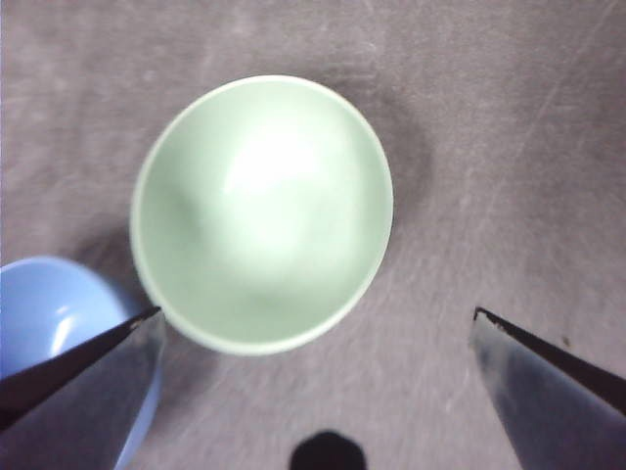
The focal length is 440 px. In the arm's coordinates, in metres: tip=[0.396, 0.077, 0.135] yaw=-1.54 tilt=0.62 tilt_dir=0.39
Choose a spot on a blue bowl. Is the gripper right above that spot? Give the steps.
Blue bowl: pixel (55, 299)
Going straight down, the gripper lands at: (370, 323)
Gap right in the image ≈ -0.199 m
Gap up in the image ≈ 0.012 m
Image right, in the arm's axes = (cos(yaw), sin(yaw)) = (cos(-1.54), sin(-1.54)) = (0.031, -1.000)
Image up, in the arm's axes = (-sin(yaw), cos(yaw)) = (1.000, 0.031)
Move = gap right * image right + gap up * image up = -0.199 * (0.031, -1.000) + 0.012 * (1.000, 0.031) = (0.006, 0.199) m
New position = tip + move = (0.396, 0.077) + (0.006, 0.199) = (0.402, 0.276) m
Distance to move = sqrt(0.006^2 + 0.199^2) = 0.199 m
Lined up (within 0.02 m)? 0.199 >= 0.02, so no
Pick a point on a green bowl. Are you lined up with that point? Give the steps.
Green bowl: pixel (261, 212)
Going straight down, the gripper lands at: (370, 323)
Gap right in the image ≈ -0.066 m
Gap up in the image ≈ 0.066 m
Image right, in the arm's axes = (cos(yaw), sin(yaw)) = (cos(-1.54), sin(-1.54)) = (0.031, -1.000)
Image up, in the arm's axes = (-sin(yaw), cos(yaw)) = (1.000, 0.031)
Move = gap right * image right + gap up * image up = -0.066 * (0.031, -1.000) + 0.066 * (1.000, 0.031) = (0.064, 0.068) m
New position = tip + move = (0.396, 0.077) + (0.064, 0.068) = (0.460, 0.145) m
Distance to move = sqrt(0.064^2 + 0.068^2) = 0.093 m
Lined up (within 0.02 m)? 0.093 >= 0.02, so no
